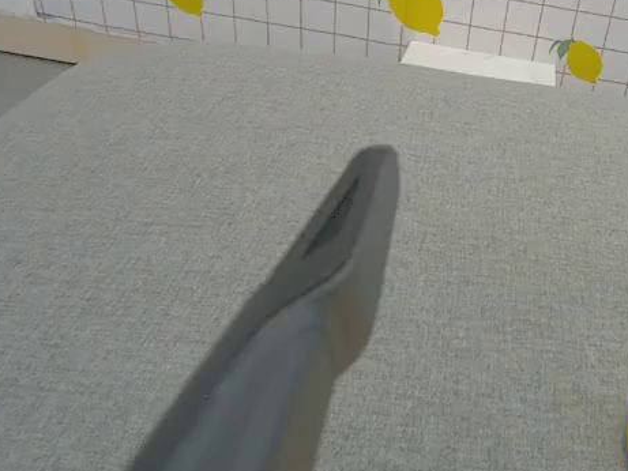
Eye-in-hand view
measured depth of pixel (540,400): 9.4 inches
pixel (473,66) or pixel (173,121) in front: Pixel (173,121)
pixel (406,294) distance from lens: 11.1 inches
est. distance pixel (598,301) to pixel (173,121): 9.9 inches
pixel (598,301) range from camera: 10.5 inches
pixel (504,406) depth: 9.4 inches
